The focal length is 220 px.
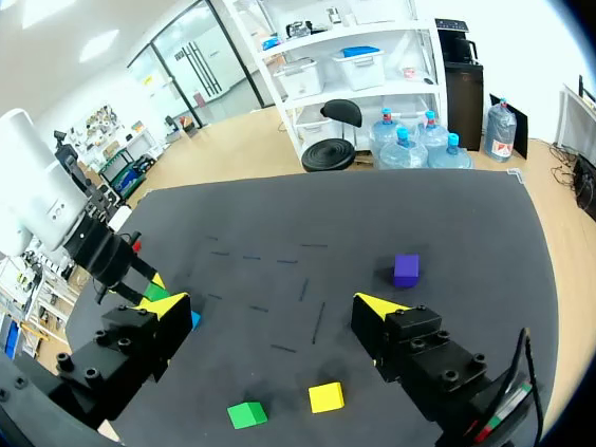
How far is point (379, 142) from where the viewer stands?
1.110 metres

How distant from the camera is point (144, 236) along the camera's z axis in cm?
54.9

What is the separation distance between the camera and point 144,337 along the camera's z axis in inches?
2.24

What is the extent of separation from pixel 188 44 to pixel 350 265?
4.078 metres

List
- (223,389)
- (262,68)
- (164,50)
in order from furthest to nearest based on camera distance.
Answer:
(164,50) → (262,68) → (223,389)

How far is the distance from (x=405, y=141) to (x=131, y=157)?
14.646 feet

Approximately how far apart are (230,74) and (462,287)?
12.620 ft

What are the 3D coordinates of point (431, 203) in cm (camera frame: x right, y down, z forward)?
(22.1, -3.1, 32.0)

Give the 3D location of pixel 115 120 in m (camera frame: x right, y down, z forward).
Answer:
(-3.369, -1.931, 2.808)

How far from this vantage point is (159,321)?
6.9cm

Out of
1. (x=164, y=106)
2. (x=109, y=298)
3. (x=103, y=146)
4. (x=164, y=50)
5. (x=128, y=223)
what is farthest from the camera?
(x=164, y=106)

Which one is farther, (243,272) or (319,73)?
(319,73)

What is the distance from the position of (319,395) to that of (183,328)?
177 millimetres

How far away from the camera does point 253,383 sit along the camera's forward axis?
0.228 meters

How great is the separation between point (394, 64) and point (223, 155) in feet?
6.997

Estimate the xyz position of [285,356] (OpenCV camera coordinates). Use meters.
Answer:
(-0.012, 0.167, 0.245)

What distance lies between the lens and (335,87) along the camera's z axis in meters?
1.294

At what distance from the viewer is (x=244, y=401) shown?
212 millimetres

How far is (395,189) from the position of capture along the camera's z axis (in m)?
0.365

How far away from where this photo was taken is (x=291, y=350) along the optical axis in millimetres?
248

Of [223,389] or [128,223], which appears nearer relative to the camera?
[223,389]

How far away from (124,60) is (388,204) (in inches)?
204.62

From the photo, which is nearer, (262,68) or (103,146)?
(262,68)
